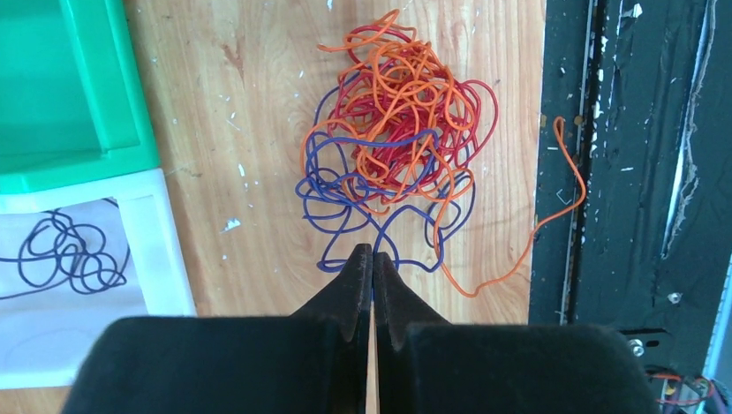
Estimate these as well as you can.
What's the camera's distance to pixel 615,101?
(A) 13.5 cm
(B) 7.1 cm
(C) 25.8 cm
C
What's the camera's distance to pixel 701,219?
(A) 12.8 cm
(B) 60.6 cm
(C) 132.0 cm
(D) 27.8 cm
D
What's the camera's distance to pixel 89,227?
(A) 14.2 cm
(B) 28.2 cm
B
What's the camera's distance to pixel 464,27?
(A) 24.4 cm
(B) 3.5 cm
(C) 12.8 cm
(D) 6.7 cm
A
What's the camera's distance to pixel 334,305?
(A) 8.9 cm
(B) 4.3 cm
A
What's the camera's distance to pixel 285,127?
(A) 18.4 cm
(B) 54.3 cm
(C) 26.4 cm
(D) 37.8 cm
C
